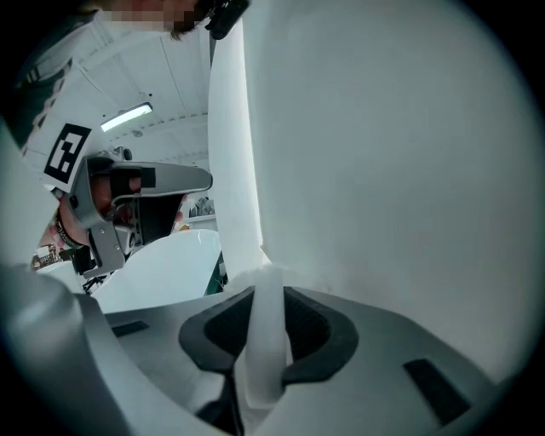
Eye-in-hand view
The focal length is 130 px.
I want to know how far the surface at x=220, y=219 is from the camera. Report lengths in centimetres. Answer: 46.9 centimeters
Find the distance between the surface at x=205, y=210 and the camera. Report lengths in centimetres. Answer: 128.8 centimeters
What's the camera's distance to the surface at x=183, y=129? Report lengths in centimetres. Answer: 181.5 centimeters
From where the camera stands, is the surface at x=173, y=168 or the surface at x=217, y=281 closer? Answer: The surface at x=173, y=168
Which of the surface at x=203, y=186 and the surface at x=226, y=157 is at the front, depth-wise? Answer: The surface at x=203, y=186
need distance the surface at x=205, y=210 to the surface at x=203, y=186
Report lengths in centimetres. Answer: 133.3 centimeters
